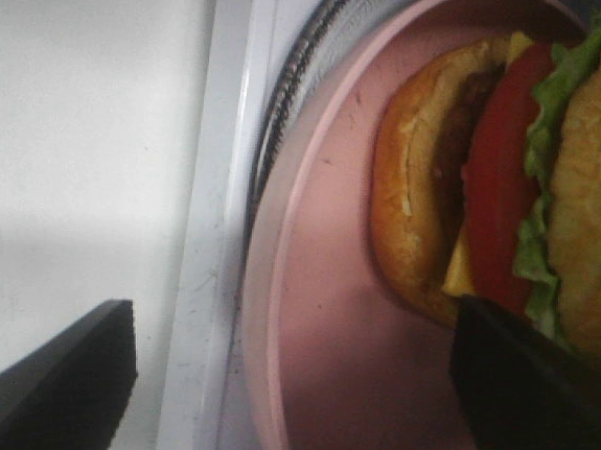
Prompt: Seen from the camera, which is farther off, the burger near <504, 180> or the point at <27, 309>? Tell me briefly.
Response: That would be the point at <27, 309>.

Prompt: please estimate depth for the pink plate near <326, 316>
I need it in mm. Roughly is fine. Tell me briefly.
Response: Its depth is about 173 millimeters.

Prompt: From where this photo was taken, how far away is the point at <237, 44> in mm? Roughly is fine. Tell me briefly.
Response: Maybe 161 millimeters.

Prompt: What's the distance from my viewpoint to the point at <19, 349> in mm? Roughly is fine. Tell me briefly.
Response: 175 millimeters from the camera.

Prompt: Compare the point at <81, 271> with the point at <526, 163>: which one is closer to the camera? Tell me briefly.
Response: The point at <526, 163> is nearer the lens.

